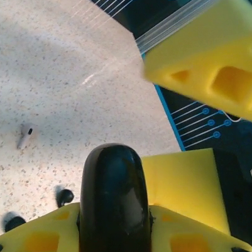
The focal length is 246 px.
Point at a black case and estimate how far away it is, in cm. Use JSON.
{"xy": [114, 211], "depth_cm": 6.3}
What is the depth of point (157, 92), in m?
0.756
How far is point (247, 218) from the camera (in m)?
0.125
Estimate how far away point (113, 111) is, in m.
0.440
